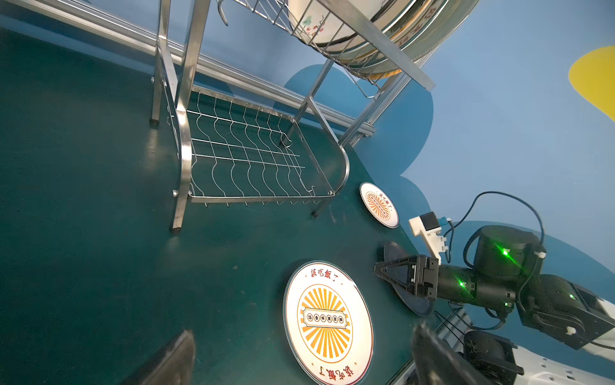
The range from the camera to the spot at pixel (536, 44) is 56.2 centimetres.
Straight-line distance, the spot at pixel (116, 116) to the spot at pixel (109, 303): 28.9 centimetres.
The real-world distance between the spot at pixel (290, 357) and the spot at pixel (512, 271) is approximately 34.4 centimetres.
